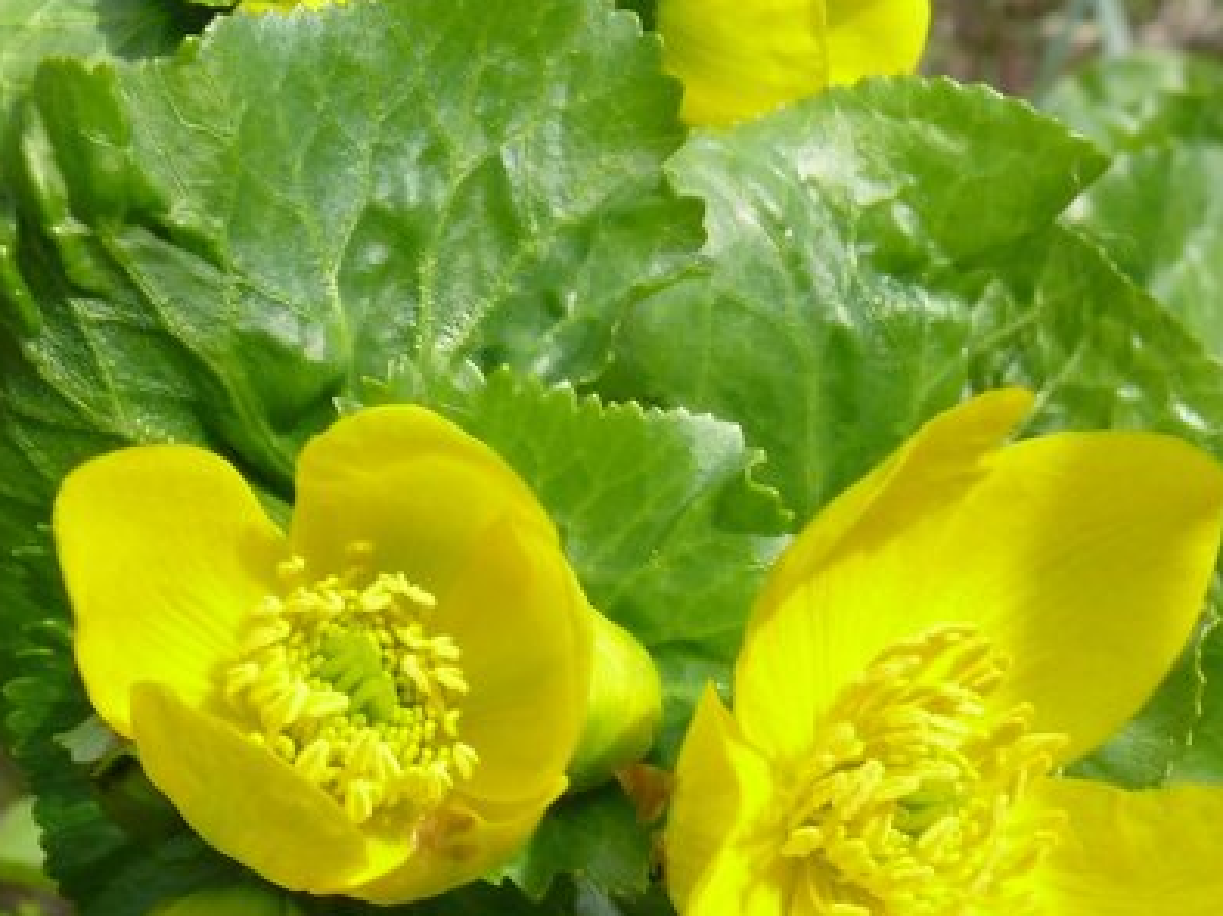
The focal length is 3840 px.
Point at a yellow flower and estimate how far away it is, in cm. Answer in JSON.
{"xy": [982, 815], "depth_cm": 20.9}
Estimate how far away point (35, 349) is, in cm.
21.8
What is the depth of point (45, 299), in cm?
21.8
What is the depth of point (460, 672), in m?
0.20
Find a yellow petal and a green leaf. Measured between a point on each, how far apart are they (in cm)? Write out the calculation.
Yellow petal: pixel (1013, 579), depth ≈ 21.1 cm
Green leaf: pixel (274, 265), depth ≈ 22.2 cm
Difference across the image ≈ 4.5 cm
Depth difference = 22.2 - 21.1 = 1.1 cm
Total distance = √(difference across the image² + depth difference²) = √(4.5² + 1.1²) = 4.6 cm
